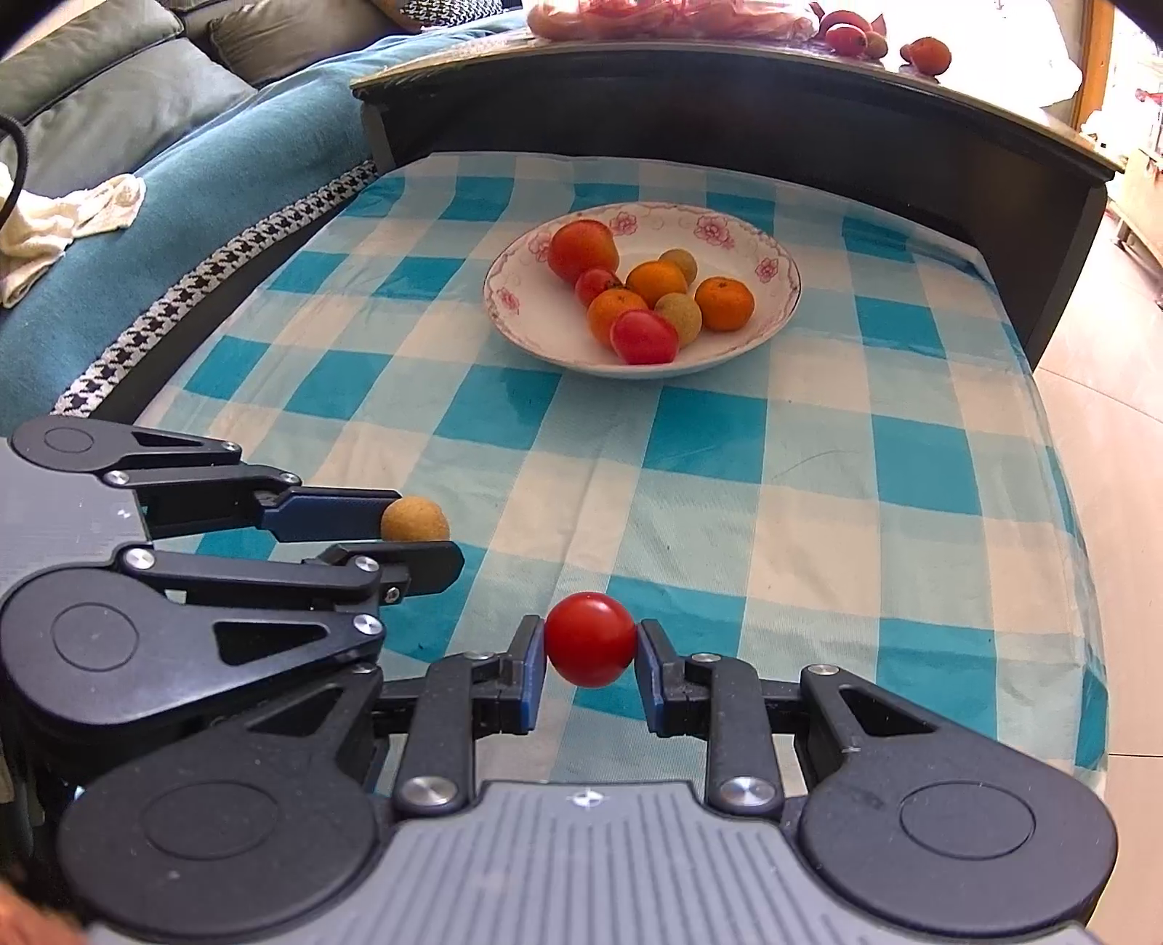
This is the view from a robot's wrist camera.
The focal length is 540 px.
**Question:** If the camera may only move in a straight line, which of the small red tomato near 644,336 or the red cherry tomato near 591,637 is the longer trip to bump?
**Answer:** the small red tomato

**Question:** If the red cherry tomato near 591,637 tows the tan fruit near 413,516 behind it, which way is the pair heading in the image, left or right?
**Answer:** right

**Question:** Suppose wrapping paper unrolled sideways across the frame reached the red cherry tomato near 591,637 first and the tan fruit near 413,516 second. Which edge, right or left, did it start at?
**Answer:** right

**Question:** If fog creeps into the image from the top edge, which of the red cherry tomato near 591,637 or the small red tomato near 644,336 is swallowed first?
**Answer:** the small red tomato

